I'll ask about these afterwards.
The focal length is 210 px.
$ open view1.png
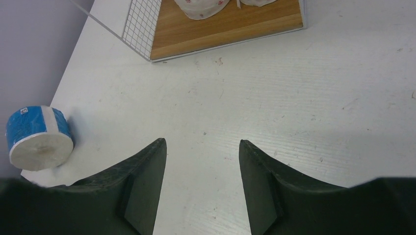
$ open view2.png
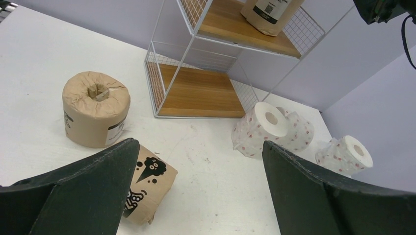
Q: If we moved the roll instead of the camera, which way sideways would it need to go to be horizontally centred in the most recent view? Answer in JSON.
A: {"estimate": "right"}
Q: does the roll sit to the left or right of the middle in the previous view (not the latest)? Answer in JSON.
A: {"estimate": "left"}
